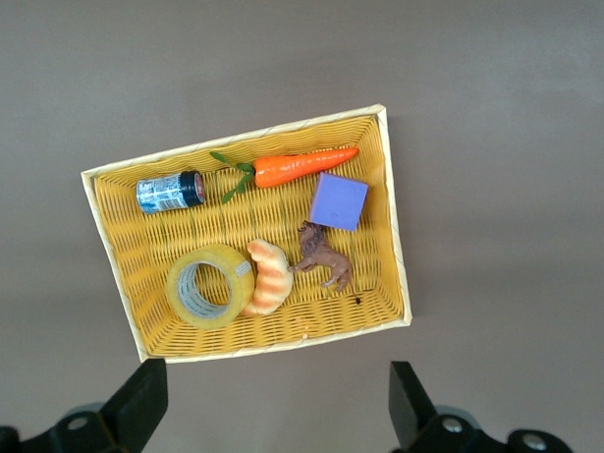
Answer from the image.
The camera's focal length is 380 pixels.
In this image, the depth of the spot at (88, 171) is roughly 48 centimetres.
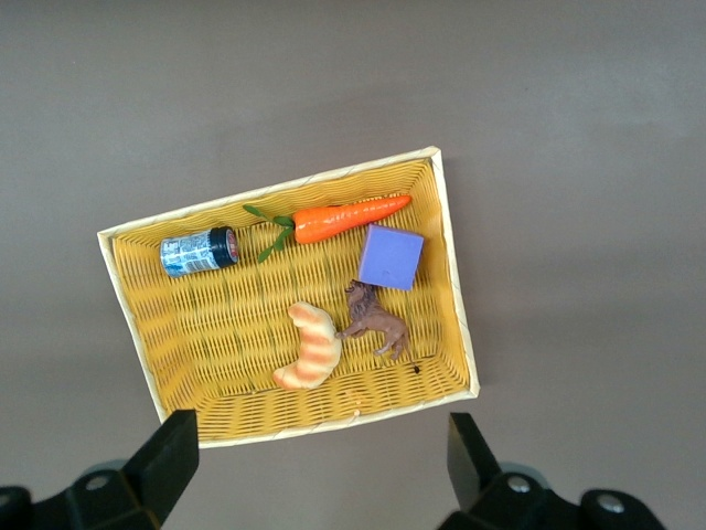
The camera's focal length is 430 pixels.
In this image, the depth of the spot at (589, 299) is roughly 54 centimetres.
